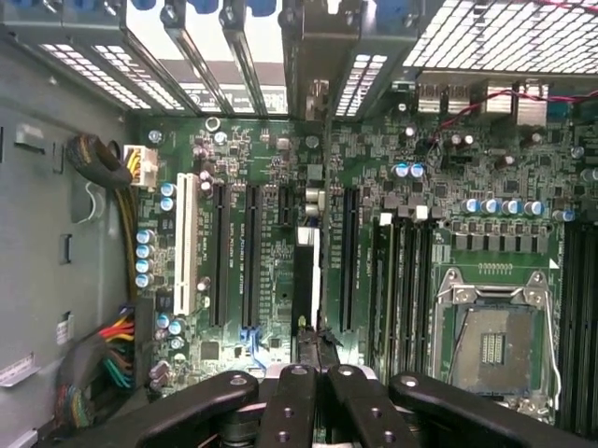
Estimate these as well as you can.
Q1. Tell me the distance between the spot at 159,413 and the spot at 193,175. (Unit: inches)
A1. ~6.4in

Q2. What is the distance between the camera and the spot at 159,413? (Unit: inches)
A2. ~3.3in

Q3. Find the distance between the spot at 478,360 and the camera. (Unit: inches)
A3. ~9.3in

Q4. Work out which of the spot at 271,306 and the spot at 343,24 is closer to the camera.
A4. The spot at 343,24

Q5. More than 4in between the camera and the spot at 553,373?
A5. Yep

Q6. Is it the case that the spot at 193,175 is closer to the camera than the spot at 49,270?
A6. Nope

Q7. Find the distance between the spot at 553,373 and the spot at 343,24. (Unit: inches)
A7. ~9.8in

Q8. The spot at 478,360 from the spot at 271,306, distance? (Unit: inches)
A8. ~5.4in

